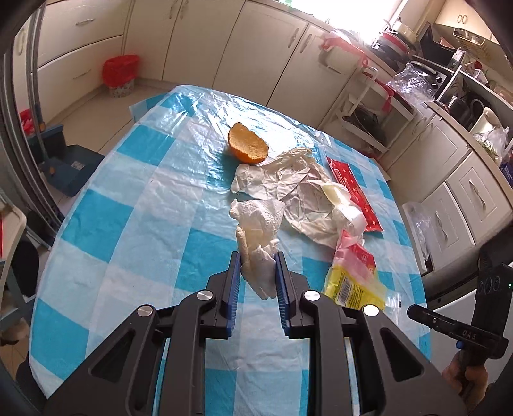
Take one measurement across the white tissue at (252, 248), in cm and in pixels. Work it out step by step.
True size ≈ 5.8 cm
Opposite edges: (249, 285), (258, 200)
Size in pixels = sqrt((258 - 249)^2 + (285 - 200)^2) = 85 px
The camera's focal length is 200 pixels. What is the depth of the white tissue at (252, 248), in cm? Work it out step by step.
Distance from the camera = focal length * true size / size in pixels = 200 * 5.8 / 85 = 13.6 cm
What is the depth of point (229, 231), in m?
0.180
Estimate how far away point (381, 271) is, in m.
0.222
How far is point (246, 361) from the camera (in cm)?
11.4
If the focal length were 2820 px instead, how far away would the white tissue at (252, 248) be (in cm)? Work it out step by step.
Distance from the camera = focal length * true size / size in pixels = 2820 * 5.8 / 85 = 192.4 cm
